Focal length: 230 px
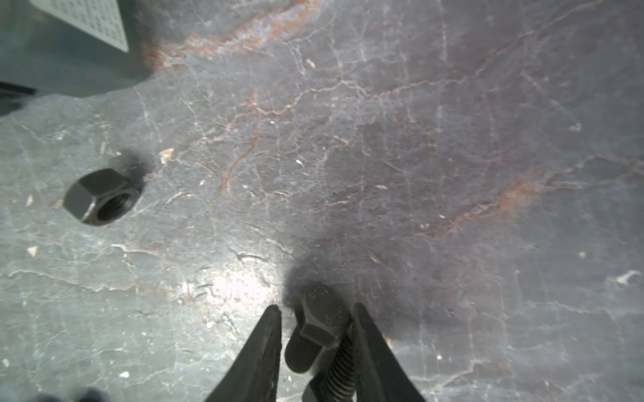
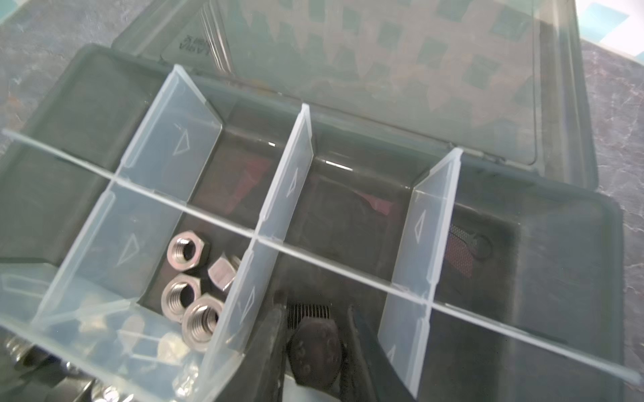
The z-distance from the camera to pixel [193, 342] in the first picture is 11.3 cm.
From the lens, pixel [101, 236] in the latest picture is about 10.6 cm away.
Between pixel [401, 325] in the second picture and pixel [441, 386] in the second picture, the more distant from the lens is pixel [441, 386] in the second picture.
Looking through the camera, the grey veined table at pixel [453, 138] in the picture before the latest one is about 9.2 cm away.
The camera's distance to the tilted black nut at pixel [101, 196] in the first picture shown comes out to 8.7 cm.
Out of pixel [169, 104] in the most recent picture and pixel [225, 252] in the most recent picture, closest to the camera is pixel [169, 104] in the most recent picture.
